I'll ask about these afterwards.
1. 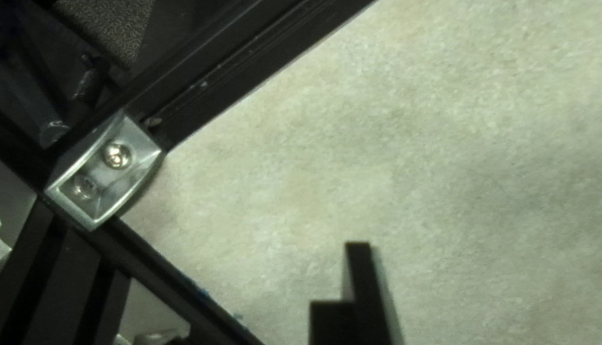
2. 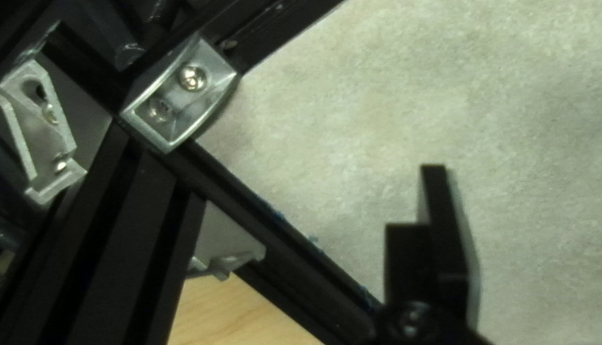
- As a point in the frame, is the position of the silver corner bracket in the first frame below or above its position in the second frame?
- Below
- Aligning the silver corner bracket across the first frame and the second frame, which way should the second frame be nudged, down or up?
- Down
